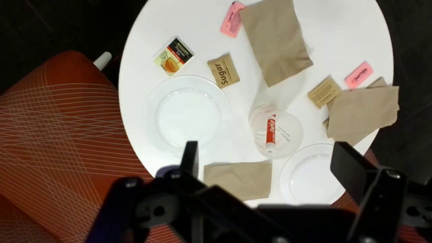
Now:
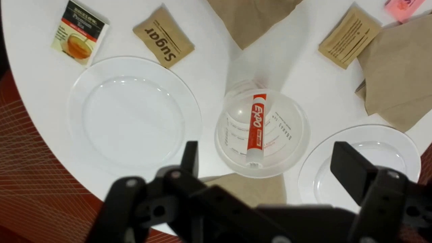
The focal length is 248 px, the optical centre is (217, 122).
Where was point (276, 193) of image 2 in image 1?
[265, 180]
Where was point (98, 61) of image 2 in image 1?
[179, 75]
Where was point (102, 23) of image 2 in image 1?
[191, 55]
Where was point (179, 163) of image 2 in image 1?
[209, 150]
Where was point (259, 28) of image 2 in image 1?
[279, 77]
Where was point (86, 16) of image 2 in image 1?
[183, 49]
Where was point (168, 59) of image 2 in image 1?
[223, 83]
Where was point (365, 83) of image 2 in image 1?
[328, 119]
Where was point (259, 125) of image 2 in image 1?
[273, 131]
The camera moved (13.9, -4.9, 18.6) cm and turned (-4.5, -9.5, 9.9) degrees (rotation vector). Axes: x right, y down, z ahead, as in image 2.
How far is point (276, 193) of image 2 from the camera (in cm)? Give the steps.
Same point in image 1: (265, 180)
Lens distortion: small
With the camera's turn undone = (265, 180) rotated by (4.5, 9.5, -9.9) degrees = (316, 149)
Parallax in y = 149 − 193 = -44 px
Pixels from centre = 149 − 122 = 27 px
Depth = (focal length × move down − pixels from centre × move ahead) ÷ parallax = (248 × (-4.9) − 27 × 18.6) ÷ (-44) = (-1215.2 − 502.2) ÷ (-44) = -1717.4 ÷ (-44) = 39.0 cm
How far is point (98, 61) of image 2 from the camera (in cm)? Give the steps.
Same point in image 1: (179, 75)
Lens distortion: small
With the camera's turn undone = (179, 75) rotated by (4.5, 9.5, -9.9) degrees = (211, 59)
Parallax in x = 211 − 98 = 113 px
Pixels from centre = 211 − 217 = -6 px
Depth = (focal length × move right − pixels from centre × move ahead) ÷ parallax = (248 × 13.9 − (-6) × 18.6) ÷ 113 = (3447.2 − (-111.6)) ÷ 113 = 3558.8 ÷ 113 = 31.5 cm
